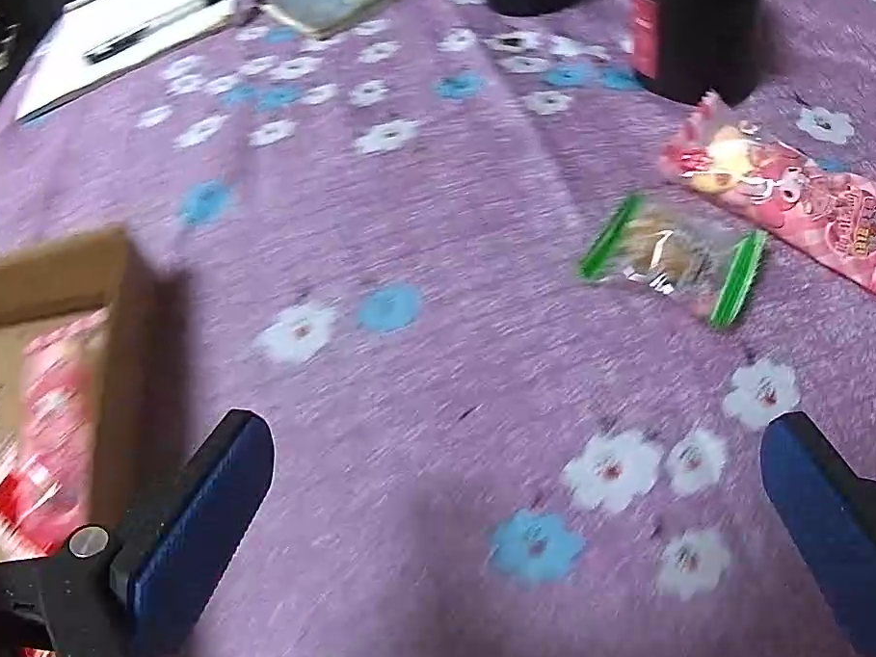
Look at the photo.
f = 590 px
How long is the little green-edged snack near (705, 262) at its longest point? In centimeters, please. Probably 5.3 cm.
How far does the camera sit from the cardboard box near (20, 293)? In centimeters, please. The cardboard box near (20, 293) sits about 18.8 cm away.
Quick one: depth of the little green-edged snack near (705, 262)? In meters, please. Close to 0.181 m.
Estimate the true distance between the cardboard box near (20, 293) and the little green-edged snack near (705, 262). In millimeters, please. Roughly 275 mm in a straight line.
